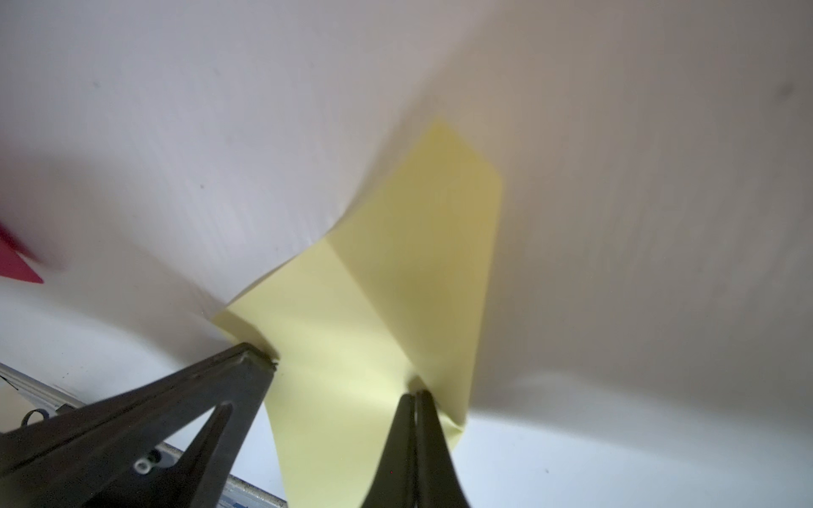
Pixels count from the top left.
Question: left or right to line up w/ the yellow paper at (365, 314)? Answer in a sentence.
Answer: To bring the tool in line with the yellow paper at (365, 314), nudge it left.

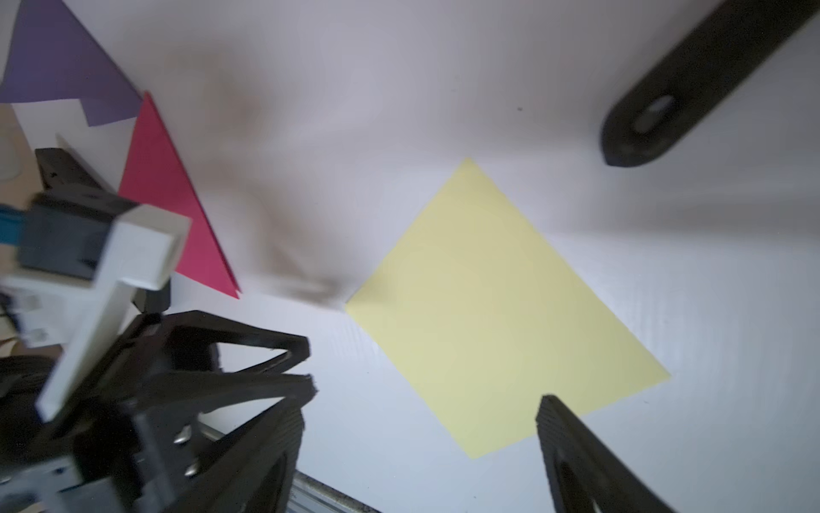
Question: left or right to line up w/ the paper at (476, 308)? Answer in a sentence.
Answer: To bring the tool in line with the paper at (476, 308), nudge it right.

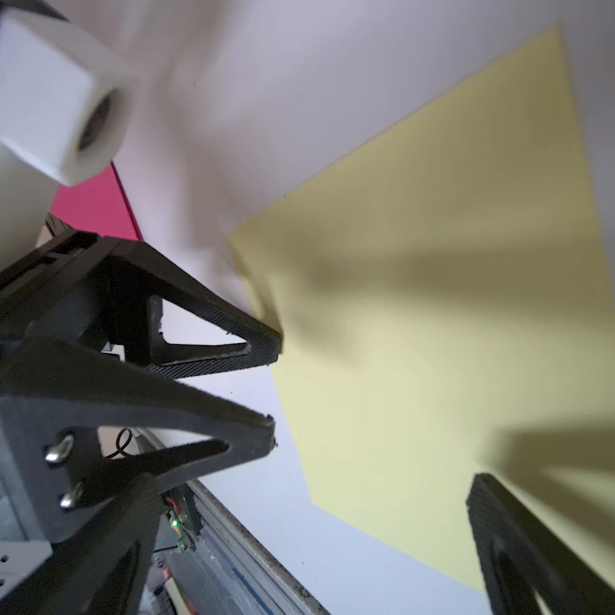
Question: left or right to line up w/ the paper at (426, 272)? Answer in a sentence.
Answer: To bring the tool in line with the paper at (426, 272), nudge it right.

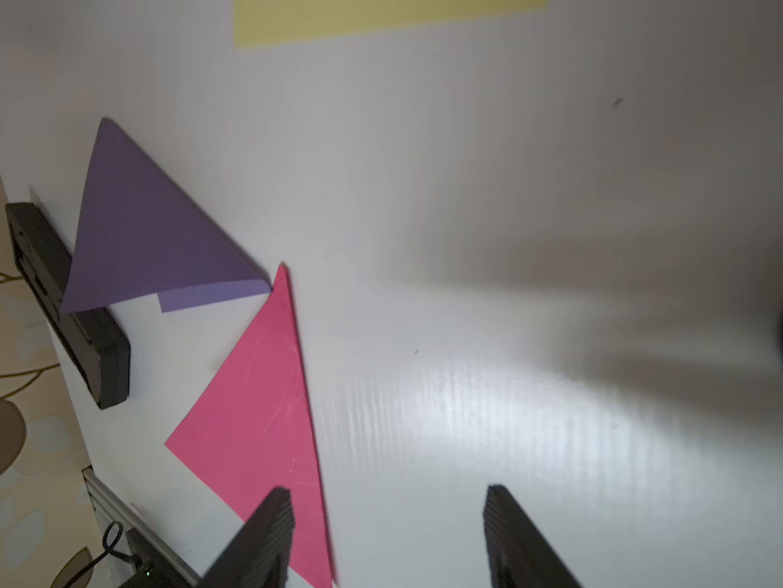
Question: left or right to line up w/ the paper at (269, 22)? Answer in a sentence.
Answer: To bring the tool in line with the paper at (269, 22), nudge it left.

